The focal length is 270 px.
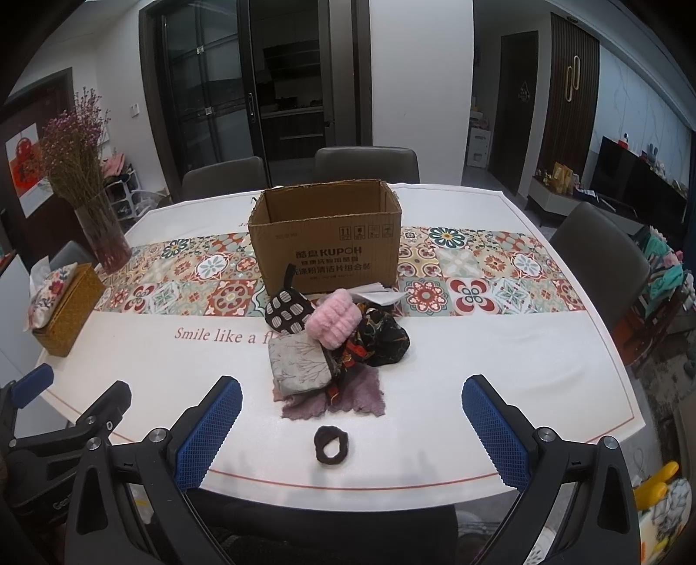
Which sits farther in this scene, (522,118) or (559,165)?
(522,118)

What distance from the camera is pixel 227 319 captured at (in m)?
0.45

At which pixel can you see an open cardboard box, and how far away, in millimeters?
[326, 237], 396 millimeters

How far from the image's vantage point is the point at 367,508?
0.24 m

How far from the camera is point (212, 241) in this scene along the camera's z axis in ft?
2.11

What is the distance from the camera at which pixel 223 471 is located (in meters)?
0.27

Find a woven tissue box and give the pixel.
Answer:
(65, 309)

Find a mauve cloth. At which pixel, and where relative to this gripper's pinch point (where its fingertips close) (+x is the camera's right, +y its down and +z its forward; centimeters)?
[348, 402], offset (-0.6, 9.9, 20.5)

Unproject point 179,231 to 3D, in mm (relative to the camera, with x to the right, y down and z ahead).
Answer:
(-547, -215, 706)

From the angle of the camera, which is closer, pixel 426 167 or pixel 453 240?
pixel 453 240

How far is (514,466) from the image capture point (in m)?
0.06

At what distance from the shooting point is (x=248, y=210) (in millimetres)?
760

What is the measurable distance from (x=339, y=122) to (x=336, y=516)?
1.94 m

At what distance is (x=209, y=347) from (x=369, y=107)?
152.6 cm

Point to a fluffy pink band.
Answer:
(335,320)

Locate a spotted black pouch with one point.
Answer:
[287, 311]

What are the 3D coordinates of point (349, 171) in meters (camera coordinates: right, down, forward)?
(-0.008, -0.453, 0.869)

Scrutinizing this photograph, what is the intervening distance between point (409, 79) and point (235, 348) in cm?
159.9

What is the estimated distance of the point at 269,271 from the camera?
43.2 centimetres

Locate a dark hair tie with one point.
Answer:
(332,444)

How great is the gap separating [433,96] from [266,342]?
1593 mm

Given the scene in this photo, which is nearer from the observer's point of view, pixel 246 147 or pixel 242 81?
pixel 242 81

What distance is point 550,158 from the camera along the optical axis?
1.87 meters
